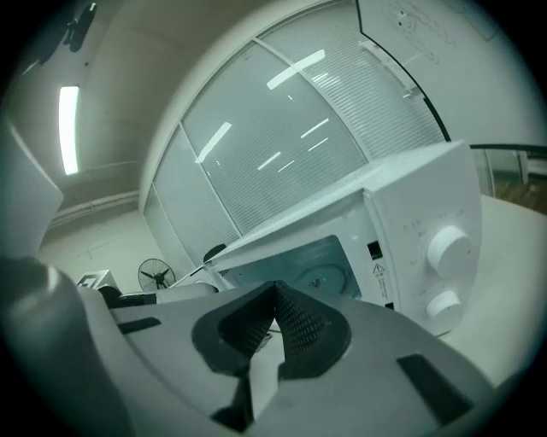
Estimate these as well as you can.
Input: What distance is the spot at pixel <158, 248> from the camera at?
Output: 1.997 metres
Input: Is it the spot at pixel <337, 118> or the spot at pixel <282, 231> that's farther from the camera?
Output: The spot at pixel <337, 118>
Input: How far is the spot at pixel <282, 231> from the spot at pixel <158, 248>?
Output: 2.989 metres
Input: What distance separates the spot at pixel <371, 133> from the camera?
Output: 0.550 metres
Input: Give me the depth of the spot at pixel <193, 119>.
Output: 0.945 metres
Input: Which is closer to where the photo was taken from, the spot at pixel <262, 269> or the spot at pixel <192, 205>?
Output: The spot at pixel <262, 269>
